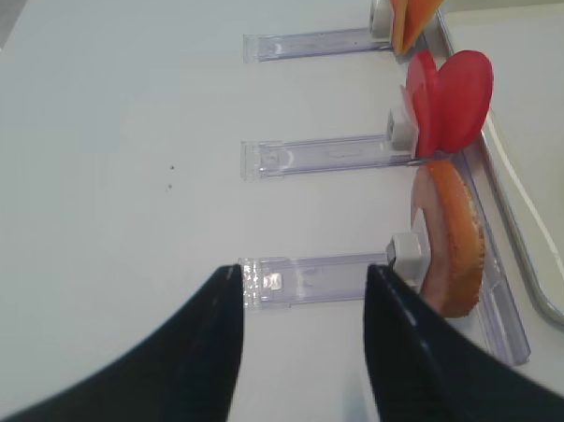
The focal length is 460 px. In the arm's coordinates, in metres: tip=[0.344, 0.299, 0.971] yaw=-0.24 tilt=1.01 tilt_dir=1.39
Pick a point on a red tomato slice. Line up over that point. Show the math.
Red tomato slice: at (466, 74)
Going straight down, the gripper lands at: (333, 413)
Error right in the image ≈ 0.111 m
Error up in the image ≈ 0.209 m
Image right, in the arm's axes = (cos(yaw), sin(yaw)) = (cos(-0.24), sin(-0.24)) = (0.971, -0.238)
Image up, in the arm's axes = (-sin(yaw), cos(yaw)) = (0.238, 0.971)
Move = error right × image right + error up × image up = 0.111 × (0.971, -0.238) + 0.209 × (0.238, 0.971) = (0.158, 0.177) m
Target = tip + move = (0.344, 0.299) + (0.158, 0.177) = (0.502, 0.476) m
Distance to move = √(0.158² + 0.177²) = 0.237 m
Lined up to begin with (within 0.02 m)? 0.237 ≥ 0.02, so no
